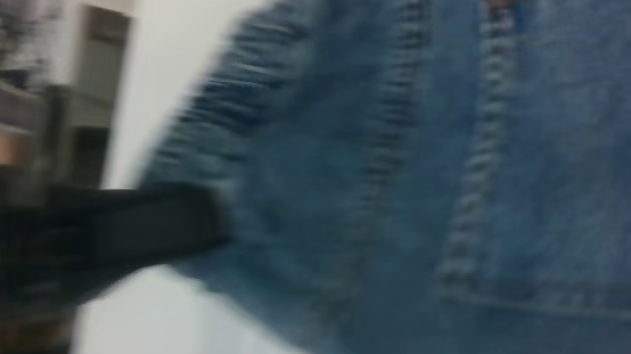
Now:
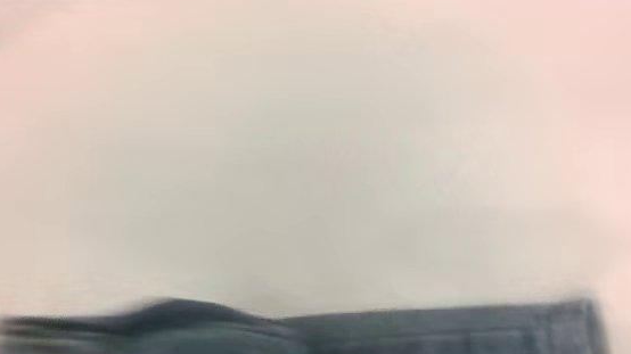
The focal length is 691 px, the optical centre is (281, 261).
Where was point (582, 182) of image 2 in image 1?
out of view
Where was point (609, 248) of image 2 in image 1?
out of view
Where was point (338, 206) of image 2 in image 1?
out of view
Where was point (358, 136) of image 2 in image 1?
out of view
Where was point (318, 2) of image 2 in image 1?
out of view
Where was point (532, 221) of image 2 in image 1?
out of view
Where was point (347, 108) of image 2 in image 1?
out of view
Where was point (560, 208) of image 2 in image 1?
out of view
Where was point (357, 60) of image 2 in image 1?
out of view
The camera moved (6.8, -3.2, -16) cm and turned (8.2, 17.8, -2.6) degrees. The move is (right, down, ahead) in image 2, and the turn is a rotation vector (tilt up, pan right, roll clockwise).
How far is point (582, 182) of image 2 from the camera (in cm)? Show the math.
In image 1: out of view, so can't triangulate
Depth by eye ≈ 29.4 cm
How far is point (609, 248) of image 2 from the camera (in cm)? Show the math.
In image 1: out of view, so can't triangulate
Depth by eye ≈ 28.3 cm
